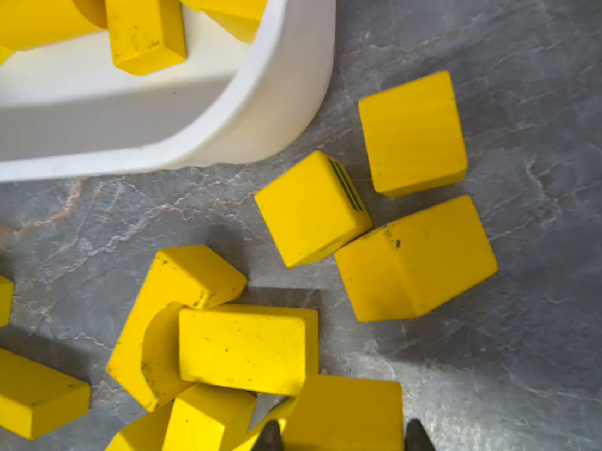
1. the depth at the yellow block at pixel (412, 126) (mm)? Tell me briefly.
The estimated depth of the yellow block at pixel (412, 126) from the camera is 116 millimetres.
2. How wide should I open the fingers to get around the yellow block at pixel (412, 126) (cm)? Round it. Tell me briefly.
The width of the yellow block at pixel (412, 126) is 3 centimetres.
